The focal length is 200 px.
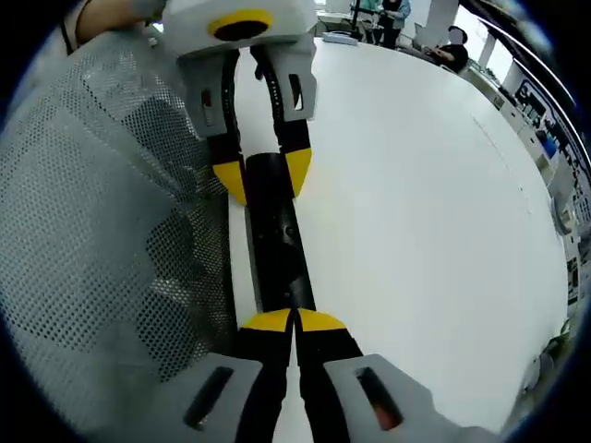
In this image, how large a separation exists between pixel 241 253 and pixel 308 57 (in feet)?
0.52

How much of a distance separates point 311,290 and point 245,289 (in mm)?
52

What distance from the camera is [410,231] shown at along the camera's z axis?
0.16m

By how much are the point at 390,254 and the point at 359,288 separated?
42 mm

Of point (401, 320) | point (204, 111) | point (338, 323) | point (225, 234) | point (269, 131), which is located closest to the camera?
point (338, 323)

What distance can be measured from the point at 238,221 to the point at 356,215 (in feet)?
0.35

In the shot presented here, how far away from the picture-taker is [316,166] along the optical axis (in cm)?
19.3

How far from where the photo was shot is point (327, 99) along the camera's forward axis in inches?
9.87

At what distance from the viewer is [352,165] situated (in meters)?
0.20

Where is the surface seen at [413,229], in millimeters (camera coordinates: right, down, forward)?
(117, 8, 164)

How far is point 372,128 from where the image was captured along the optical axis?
0.732 feet

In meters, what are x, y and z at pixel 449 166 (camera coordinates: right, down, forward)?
(0.220, -0.078, 0.202)

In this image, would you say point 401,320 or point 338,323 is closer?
point 338,323

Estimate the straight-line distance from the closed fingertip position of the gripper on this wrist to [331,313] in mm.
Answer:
25

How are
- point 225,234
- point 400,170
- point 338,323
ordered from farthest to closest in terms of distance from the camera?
point 400,170 → point 225,234 → point 338,323

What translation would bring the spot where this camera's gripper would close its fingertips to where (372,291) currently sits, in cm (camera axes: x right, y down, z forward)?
(5.3, 0.2, 1.5)

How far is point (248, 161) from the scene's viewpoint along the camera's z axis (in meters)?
0.18

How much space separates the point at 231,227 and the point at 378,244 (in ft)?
0.43

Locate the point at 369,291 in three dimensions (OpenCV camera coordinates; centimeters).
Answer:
(6.2, 5.7, 14.3)

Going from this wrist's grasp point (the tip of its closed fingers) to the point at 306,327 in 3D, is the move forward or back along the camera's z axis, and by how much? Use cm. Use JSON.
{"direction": "back", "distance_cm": 4.5}

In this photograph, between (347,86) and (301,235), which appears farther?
(347,86)

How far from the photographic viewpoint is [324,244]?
0.16m

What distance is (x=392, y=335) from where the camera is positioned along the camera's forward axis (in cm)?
12.5

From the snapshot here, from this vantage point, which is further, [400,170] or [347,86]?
[347,86]

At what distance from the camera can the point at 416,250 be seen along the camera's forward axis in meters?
0.15

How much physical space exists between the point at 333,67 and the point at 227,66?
34.1 centimetres

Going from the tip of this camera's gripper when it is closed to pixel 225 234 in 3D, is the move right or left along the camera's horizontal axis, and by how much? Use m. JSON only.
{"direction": "left", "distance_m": 0.074}
